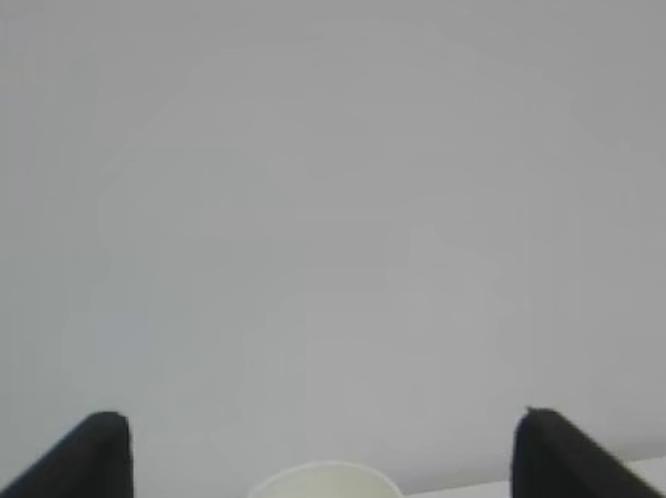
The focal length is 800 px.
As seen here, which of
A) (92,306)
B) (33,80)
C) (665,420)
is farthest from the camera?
(665,420)

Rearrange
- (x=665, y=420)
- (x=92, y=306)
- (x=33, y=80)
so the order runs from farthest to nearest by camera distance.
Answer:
(x=665, y=420) > (x=92, y=306) > (x=33, y=80)

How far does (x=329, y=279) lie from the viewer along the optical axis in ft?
1.679

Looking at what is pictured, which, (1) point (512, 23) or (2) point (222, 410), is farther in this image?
(2) point (222, 410)

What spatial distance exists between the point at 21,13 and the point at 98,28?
0.126ft

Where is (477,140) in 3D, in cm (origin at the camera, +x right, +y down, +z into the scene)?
(8.7, -6.5, 48.7)

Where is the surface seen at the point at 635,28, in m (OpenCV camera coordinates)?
(0.174, -0.127, 0.472)

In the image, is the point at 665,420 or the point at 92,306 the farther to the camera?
the point at 665,420

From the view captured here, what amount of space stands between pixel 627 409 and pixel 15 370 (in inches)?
16.88

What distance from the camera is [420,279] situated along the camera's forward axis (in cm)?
52.2

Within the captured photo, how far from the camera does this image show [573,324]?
0.557 metres

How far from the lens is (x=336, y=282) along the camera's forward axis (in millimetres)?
514

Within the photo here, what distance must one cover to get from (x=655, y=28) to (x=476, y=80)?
0.107 metres

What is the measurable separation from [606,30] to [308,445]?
1.084 feet

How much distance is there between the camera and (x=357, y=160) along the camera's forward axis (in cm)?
47.9

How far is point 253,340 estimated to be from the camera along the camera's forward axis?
523mm

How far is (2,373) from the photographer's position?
1.652ft

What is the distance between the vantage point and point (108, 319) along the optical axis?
50.0 cm

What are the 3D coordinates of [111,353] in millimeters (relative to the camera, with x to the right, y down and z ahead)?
(-143, 68, 511)

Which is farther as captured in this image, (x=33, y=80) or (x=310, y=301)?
(x=310, y=301)

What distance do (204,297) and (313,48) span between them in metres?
0.169

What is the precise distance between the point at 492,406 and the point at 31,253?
1.080 feet

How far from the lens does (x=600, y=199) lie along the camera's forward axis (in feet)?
1.699
